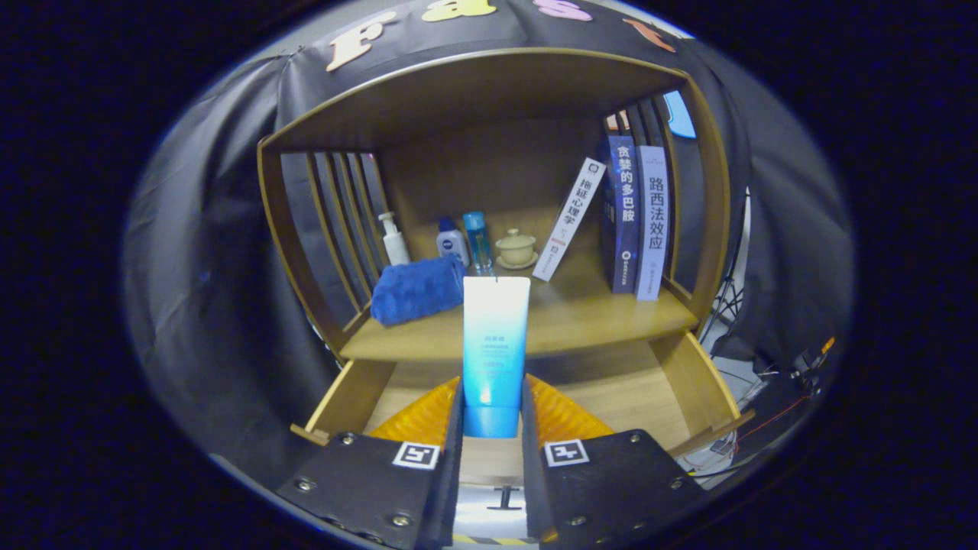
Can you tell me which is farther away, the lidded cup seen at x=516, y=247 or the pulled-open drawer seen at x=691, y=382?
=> the lidded cup
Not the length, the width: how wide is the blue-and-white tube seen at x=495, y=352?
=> ~3.4 centimeters
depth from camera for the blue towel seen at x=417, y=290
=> ~38.0 centimeters
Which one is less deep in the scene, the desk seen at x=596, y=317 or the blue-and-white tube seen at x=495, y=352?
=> the blue-and-white tube
